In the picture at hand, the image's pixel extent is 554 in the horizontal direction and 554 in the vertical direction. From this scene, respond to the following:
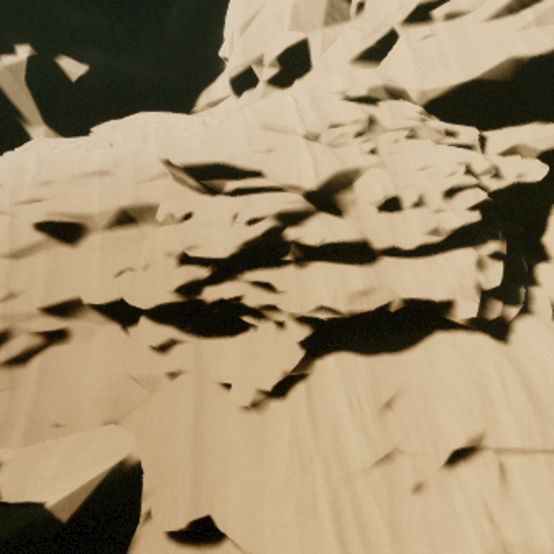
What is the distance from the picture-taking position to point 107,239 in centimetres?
1202

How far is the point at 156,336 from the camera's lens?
35.2 feet

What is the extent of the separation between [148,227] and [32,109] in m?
9.88

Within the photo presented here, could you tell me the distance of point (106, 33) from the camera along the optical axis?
21479 millimetres

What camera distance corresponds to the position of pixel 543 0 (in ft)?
40.3

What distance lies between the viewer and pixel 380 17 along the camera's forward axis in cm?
1331

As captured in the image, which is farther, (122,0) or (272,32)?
(122,0)

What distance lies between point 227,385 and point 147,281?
2778mm

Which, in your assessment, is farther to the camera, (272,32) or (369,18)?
(272,32)

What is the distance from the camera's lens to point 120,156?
39.4 ft

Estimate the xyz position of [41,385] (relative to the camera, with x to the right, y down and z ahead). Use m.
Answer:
(-4.71, 2.06, 11.19)

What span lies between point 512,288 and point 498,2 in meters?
7.59

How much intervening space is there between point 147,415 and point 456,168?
314 inches

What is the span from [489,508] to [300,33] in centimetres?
1306

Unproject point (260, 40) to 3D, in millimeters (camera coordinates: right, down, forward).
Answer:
(-538, -7620, 15849)

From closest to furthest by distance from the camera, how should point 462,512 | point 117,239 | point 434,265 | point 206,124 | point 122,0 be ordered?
point 462,512
point 434,265
point 117,239
point 206,124
point 122,0

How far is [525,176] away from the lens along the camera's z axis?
1164 cm

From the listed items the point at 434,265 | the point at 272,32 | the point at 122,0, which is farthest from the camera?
the point at 122,0

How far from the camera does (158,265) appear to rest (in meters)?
11.0

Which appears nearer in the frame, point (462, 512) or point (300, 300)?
point (462, 512)

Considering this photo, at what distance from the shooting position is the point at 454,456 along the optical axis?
8635 millimetres

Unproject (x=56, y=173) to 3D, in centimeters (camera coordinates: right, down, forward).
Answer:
(-525, -254, 1242)

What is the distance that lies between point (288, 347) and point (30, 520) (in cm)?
551
